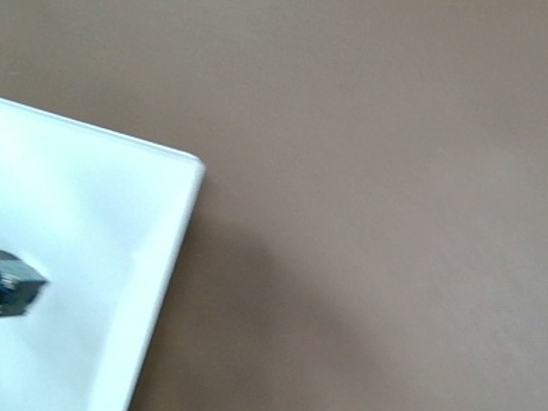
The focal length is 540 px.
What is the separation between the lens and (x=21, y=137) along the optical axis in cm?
40.2

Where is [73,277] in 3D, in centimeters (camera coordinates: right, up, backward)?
(-13.8, -5.1, -38.4)

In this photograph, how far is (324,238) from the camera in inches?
16.47

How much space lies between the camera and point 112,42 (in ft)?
1.539

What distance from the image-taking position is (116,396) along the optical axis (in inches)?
14.42

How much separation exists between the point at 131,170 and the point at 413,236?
20.9cm

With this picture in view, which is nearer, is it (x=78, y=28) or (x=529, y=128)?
(x=529, y=128)

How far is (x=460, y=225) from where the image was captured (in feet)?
1.307

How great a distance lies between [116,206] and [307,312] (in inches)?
6.29

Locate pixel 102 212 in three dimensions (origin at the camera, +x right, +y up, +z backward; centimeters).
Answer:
(-11.7, -0.6, -38.5)

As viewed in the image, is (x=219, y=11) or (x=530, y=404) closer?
(x=530, y=404)

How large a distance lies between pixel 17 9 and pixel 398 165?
34.4 cm

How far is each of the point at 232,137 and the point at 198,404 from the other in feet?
0.706

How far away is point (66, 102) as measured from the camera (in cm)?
47.3

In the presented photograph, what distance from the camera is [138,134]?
45.7 centimetres

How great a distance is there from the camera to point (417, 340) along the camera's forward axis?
0.396m

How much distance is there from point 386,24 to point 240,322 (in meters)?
0.259

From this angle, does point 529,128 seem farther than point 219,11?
No

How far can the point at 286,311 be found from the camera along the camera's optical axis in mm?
419

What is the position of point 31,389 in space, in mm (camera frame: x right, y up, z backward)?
(-168, -128, -380)

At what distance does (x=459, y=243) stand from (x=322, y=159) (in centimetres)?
12.3
